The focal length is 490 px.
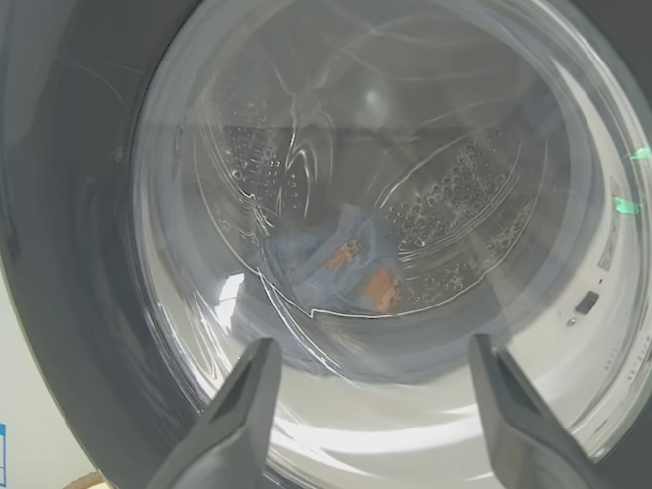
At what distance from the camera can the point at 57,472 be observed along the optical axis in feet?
1.355

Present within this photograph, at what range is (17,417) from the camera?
379mm

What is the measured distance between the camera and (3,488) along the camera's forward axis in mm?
424

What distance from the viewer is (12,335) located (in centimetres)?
34.3
